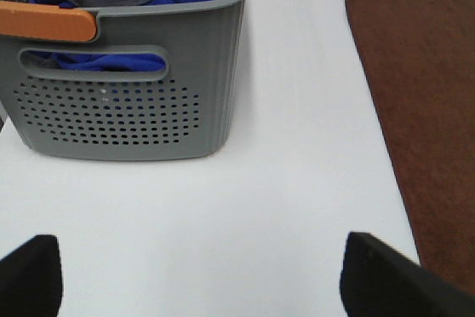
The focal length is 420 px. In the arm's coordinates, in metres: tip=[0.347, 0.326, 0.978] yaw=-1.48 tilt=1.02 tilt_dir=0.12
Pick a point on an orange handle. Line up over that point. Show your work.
Orange handle: at (11, 20)
Going straight down, the gripper lands: below the picture
Gap right in the picture ≈ -0.137 m
Gap up in the picture ≈ 0.212 m
Picture right, in the arm's axes = (cos(yaw), sin(yaw)) = (cos(-1.48), sin(-1.48)) = (0.091, -0.996)
Picture up, in the arm's axes = (-sin(yaw), cos(yaw)) = (0.996, 0.091)
Move = gap right · picture right + gap up · picture up = -0.137 · (0.091, -0.996) + 0.212 · (0.996, 0.091) = (0.199, 0.156) m
Target = tip + move = (0.347, 0.326) + (0.199, 0.156) = (0.546, 0.482) m
Length of the move = √(0.199² + 0.156²) = 0.253 m
Lined up to begin with (within 0.02 m)? 0.253 ≥ 0.02, so no
